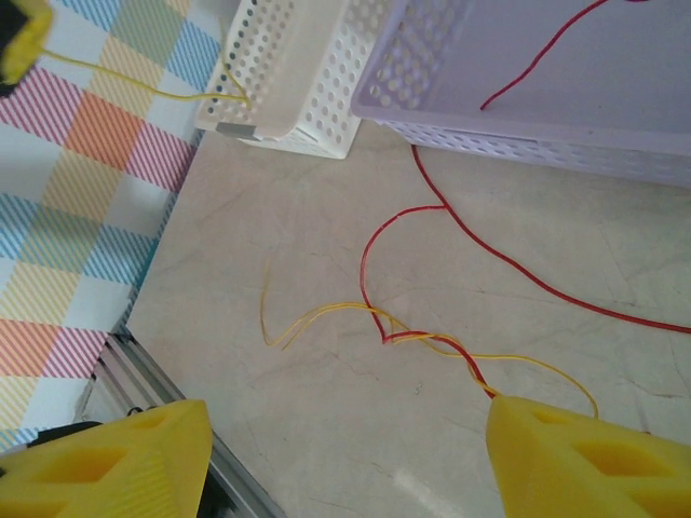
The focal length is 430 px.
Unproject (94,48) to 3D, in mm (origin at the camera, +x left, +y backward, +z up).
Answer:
(347, -592, 300)

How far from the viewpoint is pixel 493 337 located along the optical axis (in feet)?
1.010

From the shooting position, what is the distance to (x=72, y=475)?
0.071 meters

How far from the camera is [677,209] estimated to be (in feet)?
0.841

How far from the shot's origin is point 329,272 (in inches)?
16.81

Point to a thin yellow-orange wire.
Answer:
(358, 307)

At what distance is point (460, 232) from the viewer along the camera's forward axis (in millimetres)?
346

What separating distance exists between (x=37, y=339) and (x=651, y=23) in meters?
0.814

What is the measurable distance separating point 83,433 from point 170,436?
0.61 inches

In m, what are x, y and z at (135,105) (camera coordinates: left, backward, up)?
(0.315, -0.648, 0.239)

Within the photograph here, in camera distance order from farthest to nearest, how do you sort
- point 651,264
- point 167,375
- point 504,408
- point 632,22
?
1. point 167,375
2. point 632,22
3. point 651,264
4. point 504,408

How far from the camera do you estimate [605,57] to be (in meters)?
0.305

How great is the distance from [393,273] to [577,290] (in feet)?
0.484

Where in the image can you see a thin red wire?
[518, 264]

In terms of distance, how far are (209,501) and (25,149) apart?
51.2cm

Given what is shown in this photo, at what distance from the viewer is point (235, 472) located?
17.31 inches

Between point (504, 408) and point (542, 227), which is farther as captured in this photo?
point (542, 227)

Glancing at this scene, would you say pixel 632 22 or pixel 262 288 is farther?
pixel 262 288

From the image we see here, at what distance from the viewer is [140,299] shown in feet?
2.202
